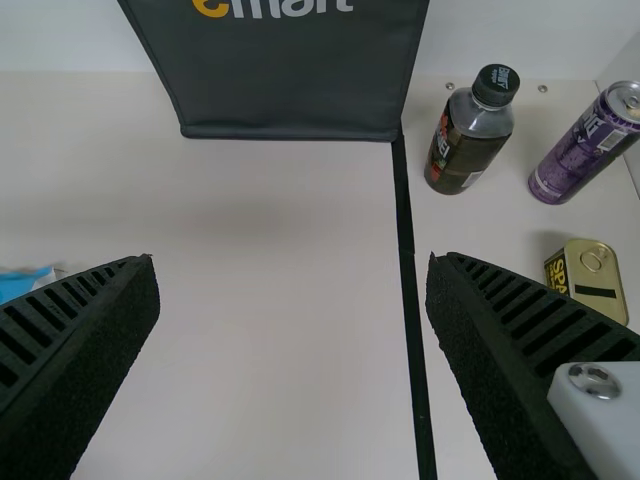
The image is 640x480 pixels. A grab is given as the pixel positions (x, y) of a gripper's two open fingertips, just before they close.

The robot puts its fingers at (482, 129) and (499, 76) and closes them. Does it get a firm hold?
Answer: Yes

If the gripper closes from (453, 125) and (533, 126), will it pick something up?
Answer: No

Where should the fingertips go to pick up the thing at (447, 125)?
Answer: [[452, 85], [522, 118]]

